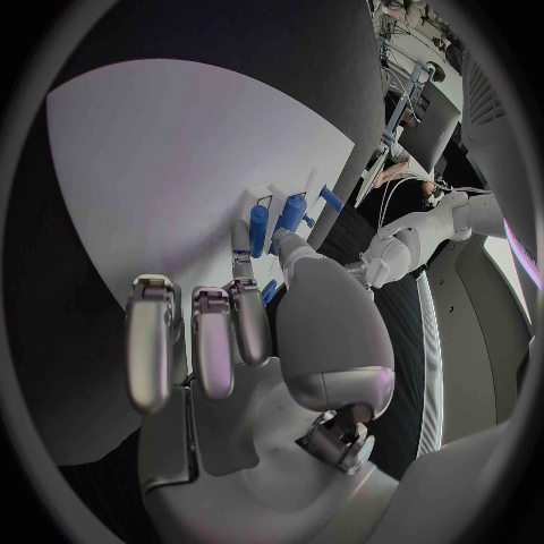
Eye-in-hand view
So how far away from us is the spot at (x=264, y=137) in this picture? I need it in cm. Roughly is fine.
10 centimeters

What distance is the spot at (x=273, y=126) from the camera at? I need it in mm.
95 millimeters

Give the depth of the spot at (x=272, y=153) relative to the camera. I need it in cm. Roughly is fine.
11 centimeters

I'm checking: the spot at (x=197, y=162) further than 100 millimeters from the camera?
no

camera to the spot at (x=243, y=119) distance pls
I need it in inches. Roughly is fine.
3 inches

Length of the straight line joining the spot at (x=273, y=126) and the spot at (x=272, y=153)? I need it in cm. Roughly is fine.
2 centimeters

